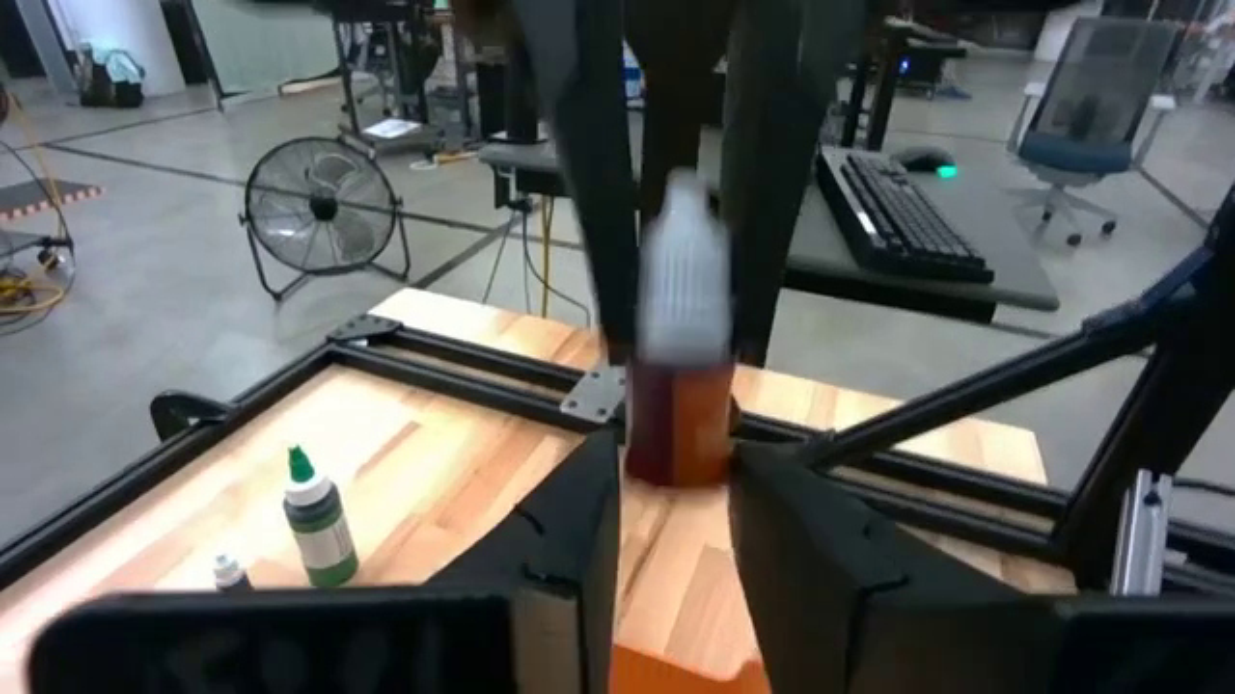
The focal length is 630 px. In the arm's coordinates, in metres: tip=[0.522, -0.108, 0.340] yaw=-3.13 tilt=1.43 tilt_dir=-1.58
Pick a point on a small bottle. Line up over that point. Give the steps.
Small bottle: at (680, 367)
Where the gripper would land: (680, 461)
Offset right in the picture ~ -0.004 m
Offset up in the picture ~ -0.005 m (as if seen from straight overhead; perspective puts the point's pixel above the landing spot)
Picture right, in the arm's axes = (cos(yaw), sin(yaw)) = (cos(-3.13), sin(-3.13)) = (-1.000, -0.012)
Picture up, in the arm's axes = (-sin(yaw), cos(yaw)) = (0.012, -1.000)
Move = offset right * picture right + offset up * picture up = -0.004 * (-1.000, -0.012) + (-0.005) * (0.012, -1.000) = (0.004, 0.005) m
Target = tip + move = (0.522, -0.108) + (0.004, 0.005) = (0.526, -0.103) m
Distance to move = sqrt(0.004**2 + 0.005**2) = 0.006 m
Lined up already (within 0.02 m)? 0.006 < 0.02, so yes
